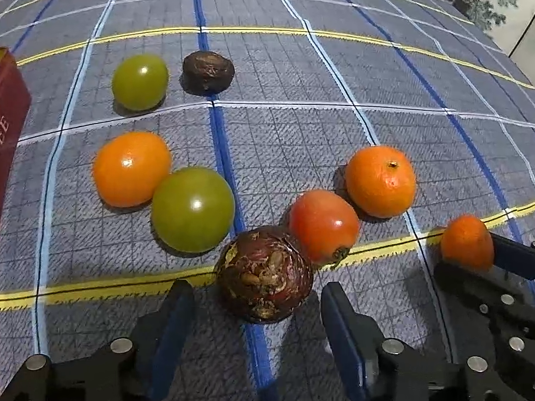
Reply with right or left: which side of the mottled brown fruit at column 265, row 274 is the orange fruit at column 132, row 169 on in the image? Answer: Left
Does the mottled brown fruit at column 265, row 274 have a width above 0.07 m? Write 1 for yes and 0 for no. Answer: 0
The mottled brown fruit at column 265, row 274 is where the mandarin at column 381, row 181 has to end up. Which way does it move, left or right? Answer: Left
Down or up in the picture: which way must the mottled brown fruit at column 265, row 274 go to end up at the orange fruit at column 132, row 169? Answer: Up
Image-space vertical direction of the mandarin at column 381, row 181 relative to the mottled brown fruit at column 265, row 274: up or down? Answer: Up
